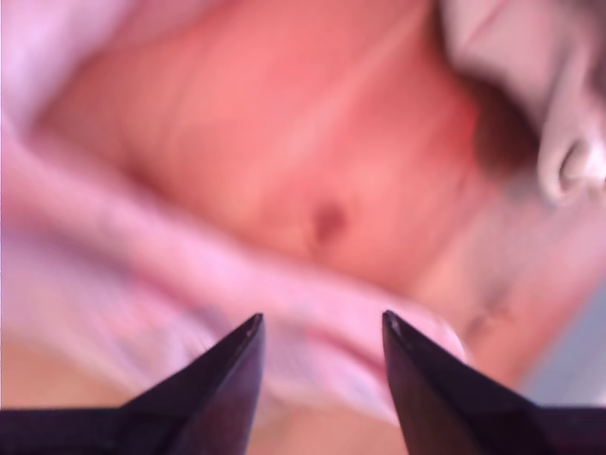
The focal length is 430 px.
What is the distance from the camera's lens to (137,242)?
0.166 meters

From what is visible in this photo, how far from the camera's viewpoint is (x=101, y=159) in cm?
16.0

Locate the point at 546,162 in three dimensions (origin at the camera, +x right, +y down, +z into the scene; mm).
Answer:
(101, -30, 183)

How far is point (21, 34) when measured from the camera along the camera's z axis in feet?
0.397

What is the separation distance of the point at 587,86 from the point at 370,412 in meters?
0.170

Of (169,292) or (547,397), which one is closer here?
(169,292)

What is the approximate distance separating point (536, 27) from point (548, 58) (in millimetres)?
13

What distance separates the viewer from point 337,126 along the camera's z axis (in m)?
0.184

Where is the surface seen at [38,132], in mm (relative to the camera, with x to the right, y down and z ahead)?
(-97, -36, 153)

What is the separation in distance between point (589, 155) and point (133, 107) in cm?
17.8

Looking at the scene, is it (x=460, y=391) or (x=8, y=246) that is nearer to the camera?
(x=460, y=391)

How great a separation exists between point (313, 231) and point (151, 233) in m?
0.067

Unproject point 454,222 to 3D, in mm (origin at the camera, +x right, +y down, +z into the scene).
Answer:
(70, -5, 208)

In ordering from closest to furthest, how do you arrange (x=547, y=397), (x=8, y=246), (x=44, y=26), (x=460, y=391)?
(x=460, y=391) < (x=44, y=26) < (x=8, y=246) < (x=547, y=397)

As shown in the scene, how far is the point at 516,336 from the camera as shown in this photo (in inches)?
9.00

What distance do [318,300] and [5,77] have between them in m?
0.138

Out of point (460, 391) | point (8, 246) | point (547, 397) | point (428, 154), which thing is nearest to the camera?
point (460, 391)

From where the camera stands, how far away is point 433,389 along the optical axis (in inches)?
3.53

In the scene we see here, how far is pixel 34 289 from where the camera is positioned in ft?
0.527

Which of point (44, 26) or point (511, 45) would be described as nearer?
point (44, 26)

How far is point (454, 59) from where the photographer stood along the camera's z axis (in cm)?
19.2

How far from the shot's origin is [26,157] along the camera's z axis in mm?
153
